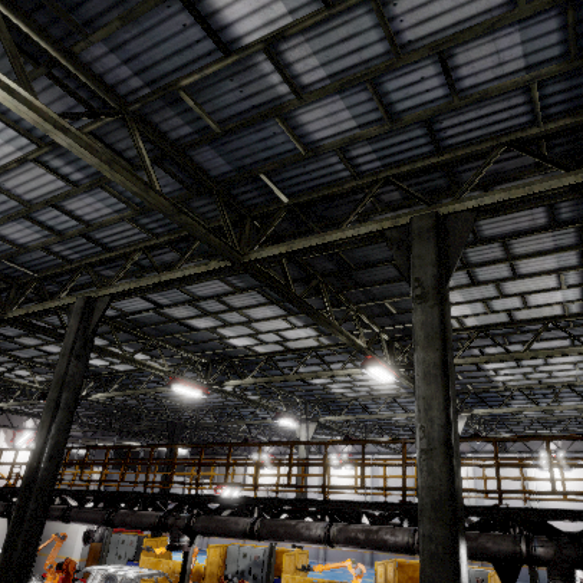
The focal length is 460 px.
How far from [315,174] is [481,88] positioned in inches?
115

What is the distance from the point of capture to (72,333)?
1016 centimetres

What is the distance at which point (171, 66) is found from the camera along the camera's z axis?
6229 millimetres

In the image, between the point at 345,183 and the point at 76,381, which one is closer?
the point at 345,183

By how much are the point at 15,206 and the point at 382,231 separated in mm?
7338

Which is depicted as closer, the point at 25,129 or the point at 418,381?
the point at 418,381

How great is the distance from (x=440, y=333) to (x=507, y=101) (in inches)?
131

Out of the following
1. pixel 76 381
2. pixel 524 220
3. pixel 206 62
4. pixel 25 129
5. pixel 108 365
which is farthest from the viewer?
pixel 108 365

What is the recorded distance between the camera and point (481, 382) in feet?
61.7

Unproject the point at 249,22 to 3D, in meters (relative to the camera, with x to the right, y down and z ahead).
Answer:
(-0.47, -3.15, 5.53)

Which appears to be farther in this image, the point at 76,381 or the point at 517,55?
the point at 76,381

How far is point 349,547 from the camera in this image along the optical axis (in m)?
9.51

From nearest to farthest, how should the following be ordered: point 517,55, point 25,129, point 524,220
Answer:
point 517,55 → point 25,129 → point 524,220

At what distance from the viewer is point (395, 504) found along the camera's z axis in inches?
384

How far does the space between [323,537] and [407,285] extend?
609 cm

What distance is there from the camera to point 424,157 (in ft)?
23.6

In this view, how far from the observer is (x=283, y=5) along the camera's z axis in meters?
5.29

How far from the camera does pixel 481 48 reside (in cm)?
543

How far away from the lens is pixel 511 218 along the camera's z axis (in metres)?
8.41

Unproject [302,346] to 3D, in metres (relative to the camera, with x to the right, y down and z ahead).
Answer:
(0.45, 1.98, 16.32)

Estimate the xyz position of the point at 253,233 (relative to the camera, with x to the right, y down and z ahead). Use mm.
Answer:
(-749, -1202, 9746)

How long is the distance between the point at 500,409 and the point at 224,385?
11604 mm

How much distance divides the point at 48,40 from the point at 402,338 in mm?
11601
